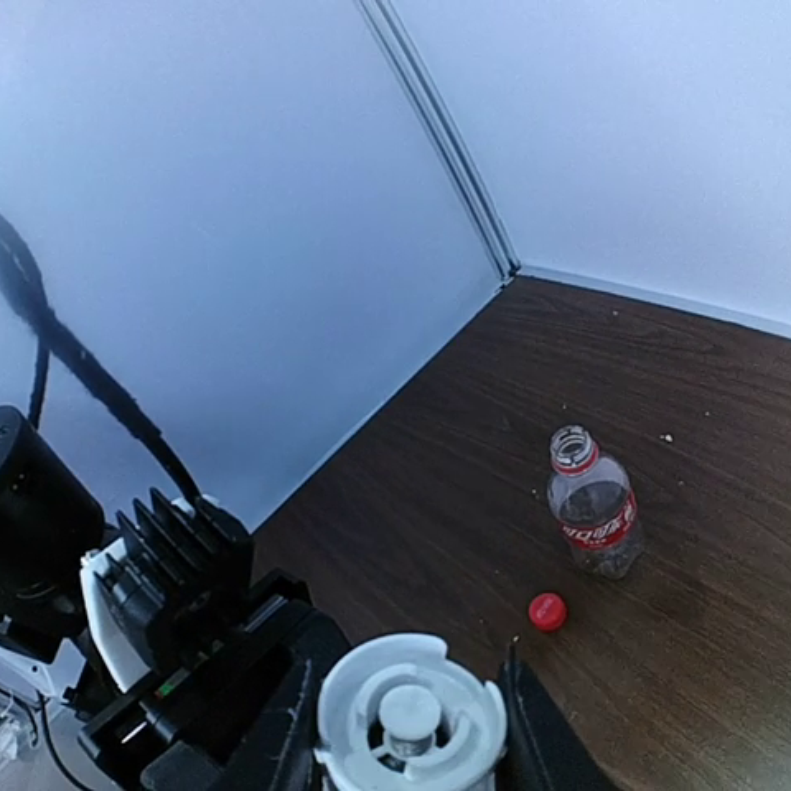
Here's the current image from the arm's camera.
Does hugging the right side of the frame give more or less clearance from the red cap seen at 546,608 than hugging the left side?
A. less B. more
A
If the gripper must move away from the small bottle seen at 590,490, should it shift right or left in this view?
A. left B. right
A
